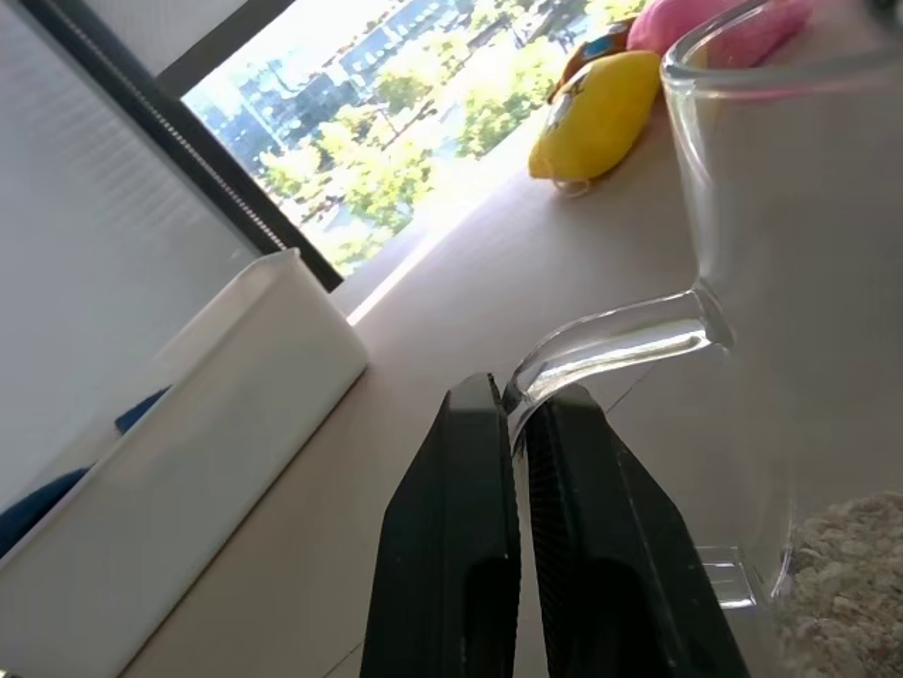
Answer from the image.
<question>With the gripper opened to 4 centimetres, will the yellow toy located at (600, 112) fit between the fingers? (yes/no)</question>
<answer>No.</answer>
<question>What does the yellow toy located at (600, 112) measure lengthwise, in cm? Round it. Digits only.</question>
<answer>9</answer>
<question>How far into the scene is the yellow toy located at (600, 112), counting from the camera, in cm? Round it. Digits only.</question>
<answer>36</answer>
